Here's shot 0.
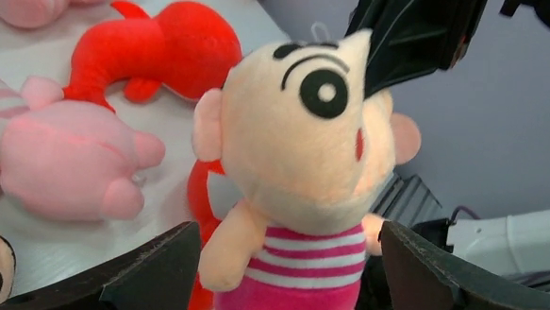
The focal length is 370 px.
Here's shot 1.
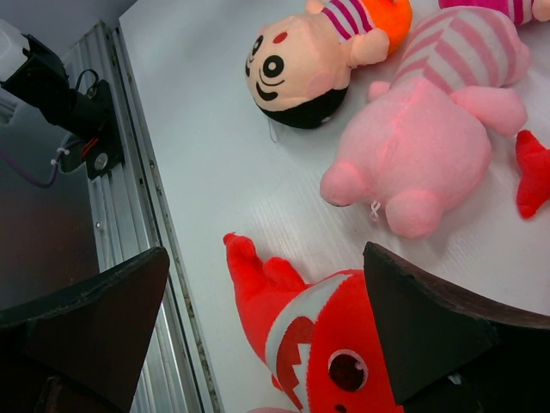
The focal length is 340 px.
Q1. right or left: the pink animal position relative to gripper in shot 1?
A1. right

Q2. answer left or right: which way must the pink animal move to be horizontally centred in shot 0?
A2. right

